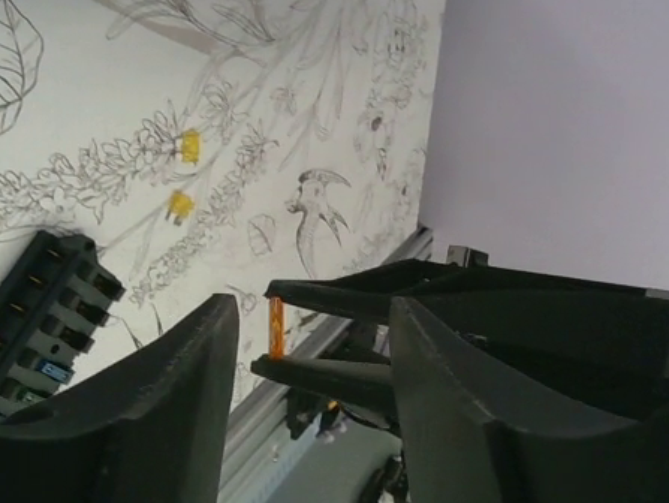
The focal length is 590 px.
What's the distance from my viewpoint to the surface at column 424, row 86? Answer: Approx. 705 millimetres
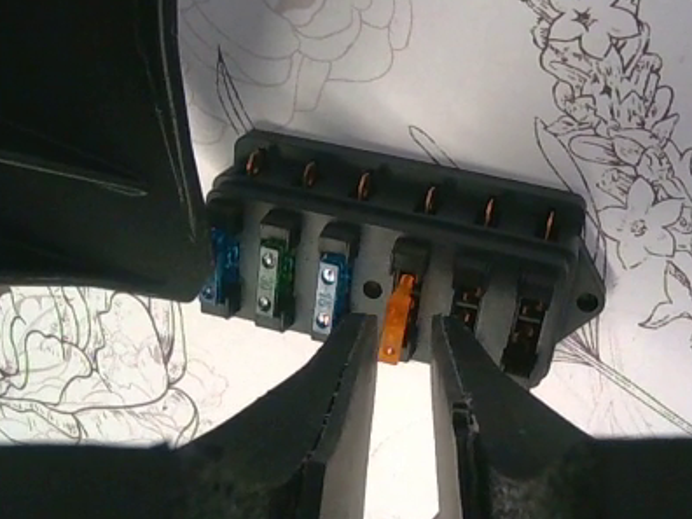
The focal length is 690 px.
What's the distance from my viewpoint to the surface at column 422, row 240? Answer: Approx. 168 millimetres
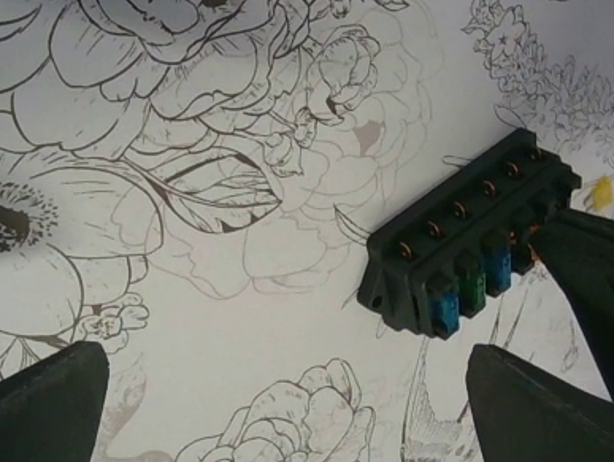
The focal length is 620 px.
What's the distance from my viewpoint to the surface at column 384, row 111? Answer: Approx. 225 millimetres
